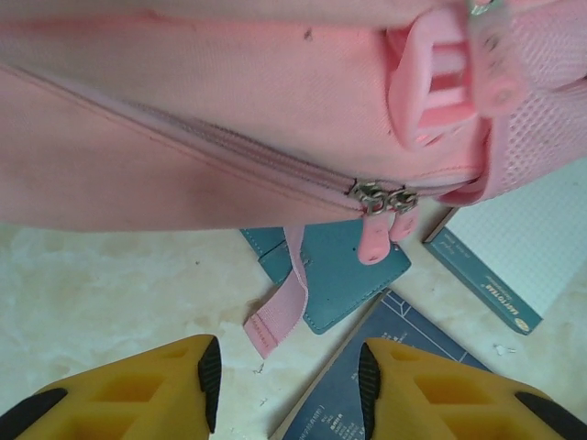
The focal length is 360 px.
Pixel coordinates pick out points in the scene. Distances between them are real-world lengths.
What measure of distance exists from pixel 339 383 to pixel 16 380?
209 millimetres

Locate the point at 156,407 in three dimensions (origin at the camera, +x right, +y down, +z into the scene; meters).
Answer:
(-0.022, 0.031, 0.059)

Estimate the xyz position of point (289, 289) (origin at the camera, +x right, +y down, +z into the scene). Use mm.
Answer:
(1, 42, 232)

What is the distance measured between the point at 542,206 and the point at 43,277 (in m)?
0.346

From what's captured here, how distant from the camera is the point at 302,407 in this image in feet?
0.754

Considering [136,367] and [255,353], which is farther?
[255,353]

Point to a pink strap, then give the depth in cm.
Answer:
(280, 307), 23.5 cm

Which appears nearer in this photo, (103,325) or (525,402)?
(525,402)

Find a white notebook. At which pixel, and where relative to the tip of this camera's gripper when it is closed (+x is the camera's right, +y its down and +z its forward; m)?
[523, 247], offset (0.162, -0.017, 0.153)

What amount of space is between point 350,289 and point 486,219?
0.353ft

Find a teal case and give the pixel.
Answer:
(344, 275)

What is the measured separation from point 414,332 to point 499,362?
69 mm

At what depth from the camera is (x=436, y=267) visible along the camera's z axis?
25.5 centimetres

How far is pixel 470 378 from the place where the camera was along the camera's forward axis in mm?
70

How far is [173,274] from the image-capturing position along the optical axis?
0.796ft

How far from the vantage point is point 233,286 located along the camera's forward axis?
24.4 centimetres

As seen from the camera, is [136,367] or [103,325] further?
[103,325]

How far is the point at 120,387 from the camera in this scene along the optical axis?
0.234 feet

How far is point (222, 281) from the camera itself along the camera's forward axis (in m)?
0.244

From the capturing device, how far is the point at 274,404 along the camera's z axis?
238 mm
